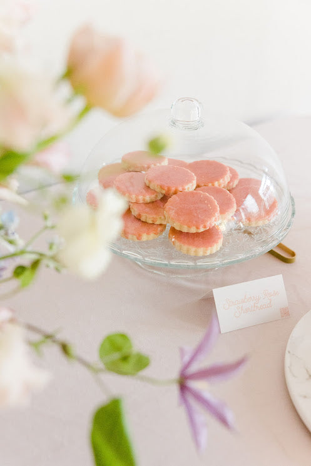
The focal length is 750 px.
Operator: The stack of cookies — how long is it in mm?
Robot: Approximately 241 millimetres
Operator: the glass cake stand how wide
Answer in mm.
Robot: Approximately 286 millimetres
Operator: I'm curious how wide the glass dome cloche is. Answer in mm.
Robot: Approximately 284 millimetres
Operator: What's your best estimate of how long the white place card is in mm?
Robot: Approximately 88 millimetres
Operator: Distance of the glass dome cloche at pixel column 193, row 189 relative to the stack of cookies at pixel column 180, row 199 in mm?
Robot: Approximately 42 millimetres
